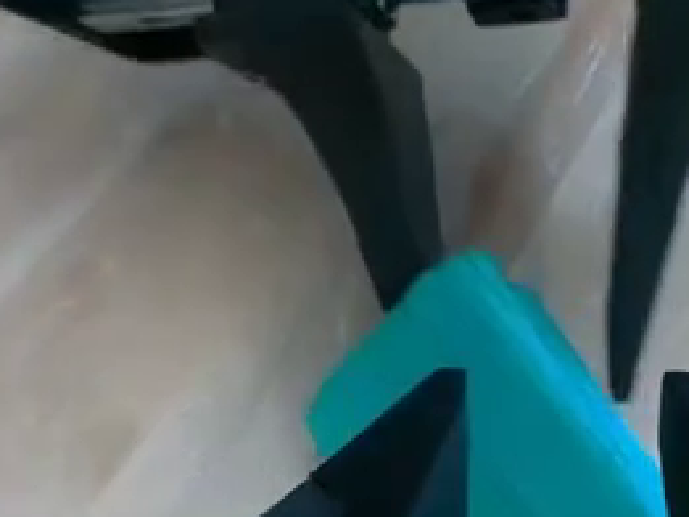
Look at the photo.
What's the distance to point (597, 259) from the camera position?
Looks like 0.185m.
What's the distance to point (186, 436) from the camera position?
Looks like 0.167m.
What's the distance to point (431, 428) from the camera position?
Looks like 0.087m.
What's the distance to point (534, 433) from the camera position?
Looks like 0.130m.
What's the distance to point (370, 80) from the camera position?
Looks like 0.151m.
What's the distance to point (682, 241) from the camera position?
Looks like 0.187m.
